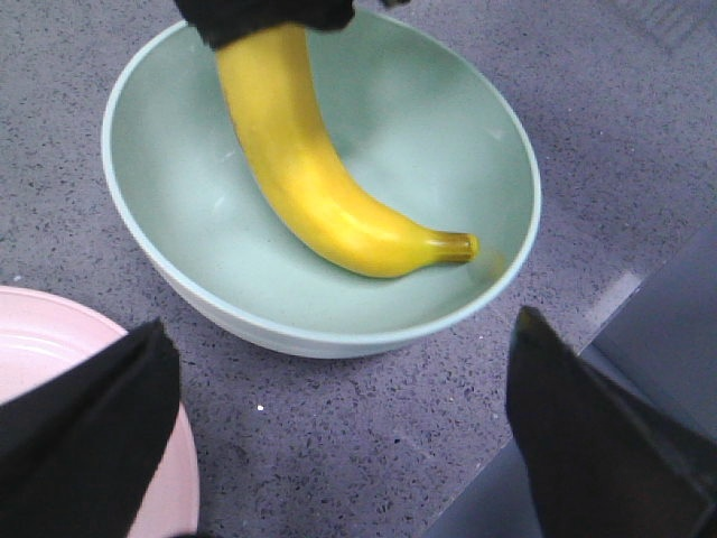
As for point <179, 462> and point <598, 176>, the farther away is point <598, 176>.
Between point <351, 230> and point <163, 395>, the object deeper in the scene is point <351, 230>.
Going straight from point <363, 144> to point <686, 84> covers 32.9 centimetres.
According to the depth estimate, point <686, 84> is 48.6 centimetres from the camera.
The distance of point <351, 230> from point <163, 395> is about 17.2 centimetres.
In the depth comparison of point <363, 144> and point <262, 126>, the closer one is point <262, 126>.
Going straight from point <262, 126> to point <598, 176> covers 27.0 centimetres.
